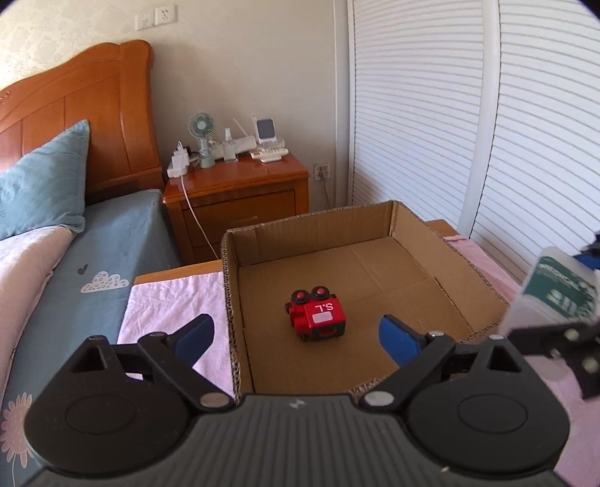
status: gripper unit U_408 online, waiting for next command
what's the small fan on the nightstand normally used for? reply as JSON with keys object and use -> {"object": "small fan", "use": "blowing air to cool someone"}
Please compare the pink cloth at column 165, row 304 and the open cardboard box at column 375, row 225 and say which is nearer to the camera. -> The pink cloth is closest.
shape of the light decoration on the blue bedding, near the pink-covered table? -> like a cloud
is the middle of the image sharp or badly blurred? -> reasonably sharp
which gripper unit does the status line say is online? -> The gripper unit online is U_408.
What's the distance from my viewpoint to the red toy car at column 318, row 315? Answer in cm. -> Roughly 26.3 cm from the viewpoint.
